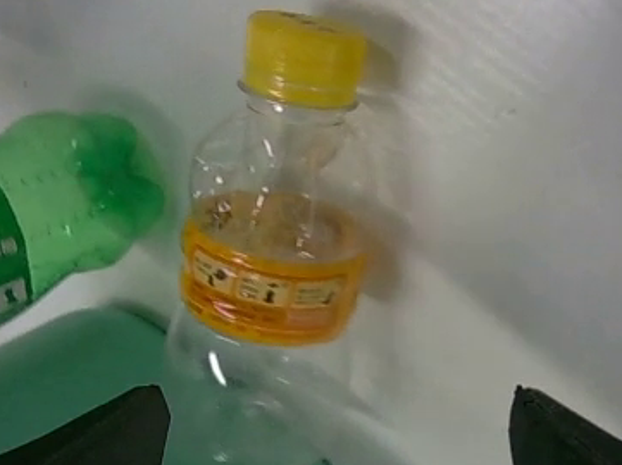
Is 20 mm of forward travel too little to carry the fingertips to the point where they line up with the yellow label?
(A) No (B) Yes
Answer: (B)
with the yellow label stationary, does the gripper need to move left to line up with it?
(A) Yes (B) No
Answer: (A)
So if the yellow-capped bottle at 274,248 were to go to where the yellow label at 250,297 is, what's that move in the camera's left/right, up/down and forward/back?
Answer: 7 mm to the left / 14 mm down / 1 mm forward
